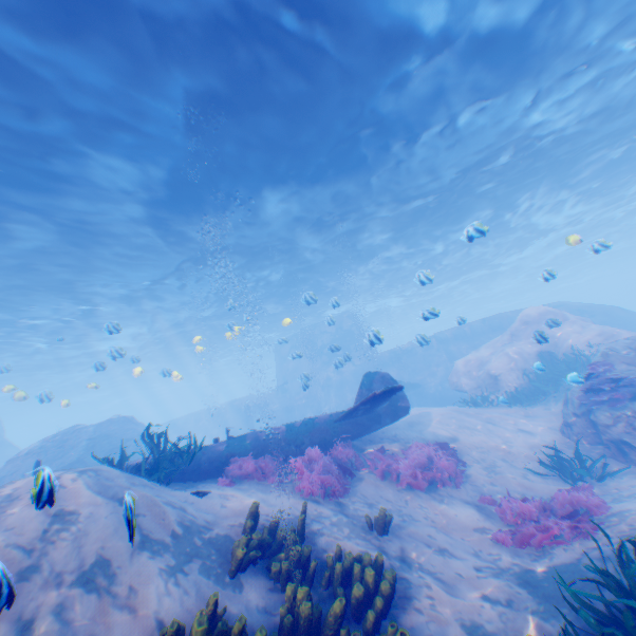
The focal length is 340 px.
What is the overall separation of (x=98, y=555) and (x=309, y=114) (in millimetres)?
12156

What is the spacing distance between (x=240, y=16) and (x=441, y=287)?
119ft

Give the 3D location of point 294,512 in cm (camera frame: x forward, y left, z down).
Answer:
(697, 50, 405)

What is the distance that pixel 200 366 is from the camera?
1944 inches

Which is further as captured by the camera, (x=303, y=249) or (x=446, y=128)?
(x=303, y=249)

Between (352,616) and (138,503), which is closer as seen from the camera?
(352,616)

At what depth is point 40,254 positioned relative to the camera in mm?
14423

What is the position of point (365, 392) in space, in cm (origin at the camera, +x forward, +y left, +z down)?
(1150, -159, 254)

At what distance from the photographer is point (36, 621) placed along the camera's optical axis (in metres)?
3.56

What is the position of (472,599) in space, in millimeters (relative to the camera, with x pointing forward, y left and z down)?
(5293, -2418, 4409)

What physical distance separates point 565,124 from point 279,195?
43.0ft

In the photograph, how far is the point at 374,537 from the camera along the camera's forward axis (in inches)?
258

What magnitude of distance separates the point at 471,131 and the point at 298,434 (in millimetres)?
13729

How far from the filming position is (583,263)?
48.1 m

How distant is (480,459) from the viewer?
10.7 meters

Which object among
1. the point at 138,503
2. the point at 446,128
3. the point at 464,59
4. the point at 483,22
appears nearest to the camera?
the point at 138,503

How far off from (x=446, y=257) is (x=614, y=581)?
90.0 ft

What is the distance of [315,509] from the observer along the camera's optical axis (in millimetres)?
7205

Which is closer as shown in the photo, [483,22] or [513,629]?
[513,629]

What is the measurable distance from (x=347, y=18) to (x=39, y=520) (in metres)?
12.0

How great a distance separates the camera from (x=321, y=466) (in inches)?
339

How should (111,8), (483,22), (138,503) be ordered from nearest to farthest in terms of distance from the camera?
1. (138,503)
2. (111,8)
3. (483,22)

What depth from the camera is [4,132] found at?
29.6 ft
